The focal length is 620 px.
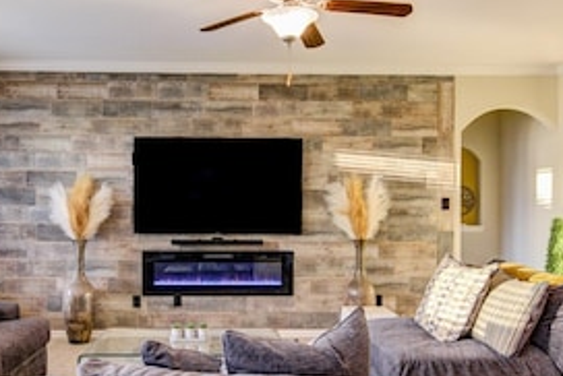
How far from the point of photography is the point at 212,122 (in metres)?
5.89

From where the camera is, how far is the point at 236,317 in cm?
582

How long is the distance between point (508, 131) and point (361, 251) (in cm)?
298

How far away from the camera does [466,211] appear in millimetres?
7979

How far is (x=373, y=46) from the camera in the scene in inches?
209

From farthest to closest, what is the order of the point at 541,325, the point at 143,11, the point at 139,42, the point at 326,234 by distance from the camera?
the point at 326,234 → the point at 139,42 → the point at 143,11 → the point at 541,325

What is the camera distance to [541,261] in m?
6.65

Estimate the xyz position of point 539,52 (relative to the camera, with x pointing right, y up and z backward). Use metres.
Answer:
(2.21, 1.16, -5.62)

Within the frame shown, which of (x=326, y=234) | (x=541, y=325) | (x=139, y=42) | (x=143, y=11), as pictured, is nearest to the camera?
(x=541, y=325)

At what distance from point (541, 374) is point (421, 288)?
2694 millimetres

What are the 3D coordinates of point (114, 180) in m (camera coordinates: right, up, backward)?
(-1.60, 0.06, -5.79)

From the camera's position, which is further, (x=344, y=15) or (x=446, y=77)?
(x=446, y=77)

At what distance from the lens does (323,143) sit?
6013 millimetres

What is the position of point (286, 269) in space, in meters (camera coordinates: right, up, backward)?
(0.03, -0.79, -5.93)

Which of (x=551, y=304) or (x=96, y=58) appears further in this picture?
(x=96, y=58)

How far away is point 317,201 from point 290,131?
72 cm

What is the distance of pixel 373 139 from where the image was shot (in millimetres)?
6068

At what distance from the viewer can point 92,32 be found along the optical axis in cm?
477

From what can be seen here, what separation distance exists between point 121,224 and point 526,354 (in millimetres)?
3738

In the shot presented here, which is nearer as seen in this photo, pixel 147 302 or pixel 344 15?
pixel 344 15

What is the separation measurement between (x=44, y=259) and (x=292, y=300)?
2.41 metres

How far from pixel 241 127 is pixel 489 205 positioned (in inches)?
145

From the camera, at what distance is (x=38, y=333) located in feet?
12.7
